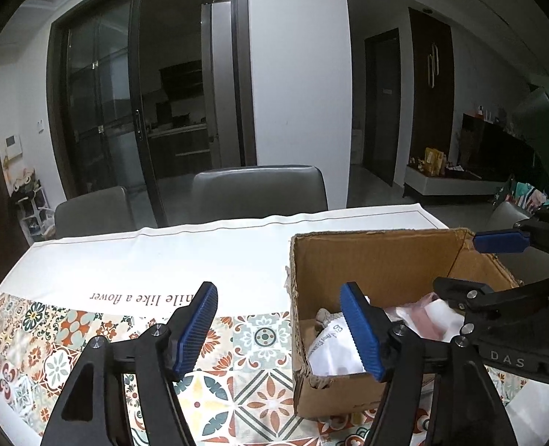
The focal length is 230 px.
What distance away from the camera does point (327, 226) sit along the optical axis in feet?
1.717

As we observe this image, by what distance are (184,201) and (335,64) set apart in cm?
214.9

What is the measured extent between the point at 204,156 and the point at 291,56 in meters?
2.313

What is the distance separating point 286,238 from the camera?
0.487 meters

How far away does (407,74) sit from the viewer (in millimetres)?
1772

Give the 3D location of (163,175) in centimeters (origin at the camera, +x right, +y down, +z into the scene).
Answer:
(-169.6, -72.4, 311.7)

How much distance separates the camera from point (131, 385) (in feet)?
0.652

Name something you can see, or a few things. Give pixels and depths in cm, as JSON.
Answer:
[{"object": "brown cardboard box", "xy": [374, 260], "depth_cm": 23.5}]

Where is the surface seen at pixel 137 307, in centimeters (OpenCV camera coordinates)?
(-23.8, 14.5, 32.2)

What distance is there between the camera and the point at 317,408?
139mm

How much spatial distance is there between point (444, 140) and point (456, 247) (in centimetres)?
270.6

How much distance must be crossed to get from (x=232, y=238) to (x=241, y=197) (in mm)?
134

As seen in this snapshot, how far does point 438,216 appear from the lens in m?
1.876

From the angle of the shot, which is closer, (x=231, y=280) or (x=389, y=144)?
(x=231, y=280)

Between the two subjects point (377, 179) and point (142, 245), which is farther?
point (377, 179)

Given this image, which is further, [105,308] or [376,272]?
[105,308]

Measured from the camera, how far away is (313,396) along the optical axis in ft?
0.374

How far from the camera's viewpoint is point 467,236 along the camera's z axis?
207 millimetres
